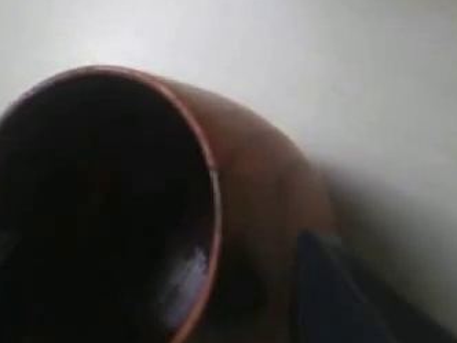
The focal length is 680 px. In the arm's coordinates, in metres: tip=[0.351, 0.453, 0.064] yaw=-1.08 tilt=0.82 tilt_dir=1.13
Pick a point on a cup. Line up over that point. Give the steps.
Cup: at (139, 223)
Spot straight below the gripper: (311, 285)
Error right in the image ≈ -0.041 m
Error up in the image ≈ 0.016 m
Image right, in the arm's axes = (cos(yaw), sin(yaw)) = (cos(-1.08), sin(-1.08)) = (0.471, -0.882)
Image up, in the arm's axes = (-sin(yaw), cos(yaw)) = (0.882, 0.471)
Move = error right × image right + error up × image up = -0.041 × (0.471, -0.882) + 0.016 × (0.882, 0.471) = (-0.005, 0.044) m
Goal = tip + move = (0.351, 0.453) + (-0.005, 0.044) = (0.346, 0.497) m
Distance to move = √((-0.005)² + 0.044²) = 0.044 m
Already lined up (within 0.02 m)? 0.044 ≥ 0.02, so no
